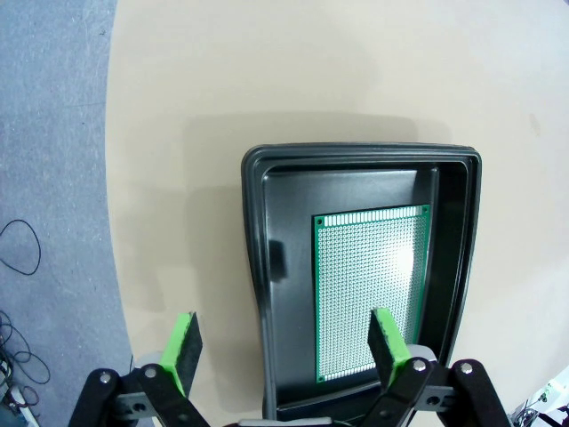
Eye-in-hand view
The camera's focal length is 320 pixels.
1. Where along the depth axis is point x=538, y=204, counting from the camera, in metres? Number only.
0.240
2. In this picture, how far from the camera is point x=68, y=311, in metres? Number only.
0.931
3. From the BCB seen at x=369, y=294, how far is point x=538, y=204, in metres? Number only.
0.203
